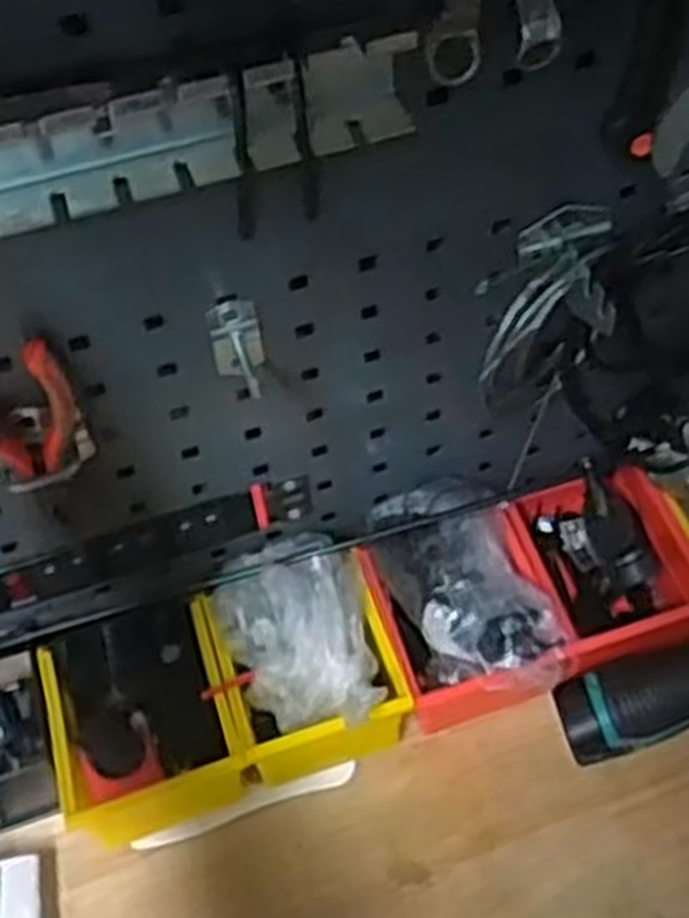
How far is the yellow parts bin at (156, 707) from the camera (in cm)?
71.0
